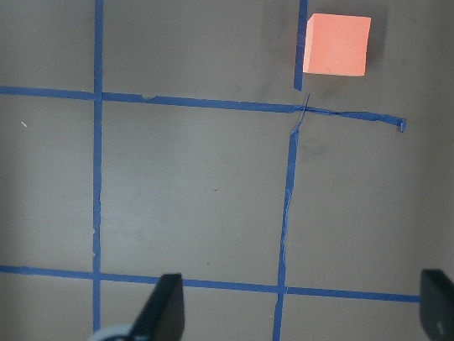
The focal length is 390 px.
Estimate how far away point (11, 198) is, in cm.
50.3
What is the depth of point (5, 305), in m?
0.526
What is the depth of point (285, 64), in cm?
47.2
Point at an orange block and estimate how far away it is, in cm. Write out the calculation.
Pixel: (336, 38)
Endpoints: (334, 74), (339, 15)
Apparent size = sqrt((339 - 334)^2 + (74 - 15)^2) = 59 px
Real size ≈ 6.0 cm
Depth = focal length * real size / apparent size = 390 * 6.0 / 59 = 39.7 cm
